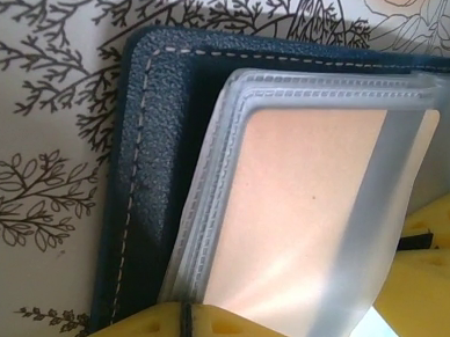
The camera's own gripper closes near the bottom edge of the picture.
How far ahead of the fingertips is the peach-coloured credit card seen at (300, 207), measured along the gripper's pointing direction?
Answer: 0.011 meters
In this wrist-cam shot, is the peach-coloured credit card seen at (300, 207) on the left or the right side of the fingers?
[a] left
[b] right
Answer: [b] right
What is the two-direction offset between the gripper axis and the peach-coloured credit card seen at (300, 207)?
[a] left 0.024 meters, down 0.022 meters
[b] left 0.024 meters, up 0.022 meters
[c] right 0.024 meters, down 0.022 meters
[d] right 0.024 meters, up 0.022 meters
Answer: [d] right 0.024 meters, up 0.022 meters
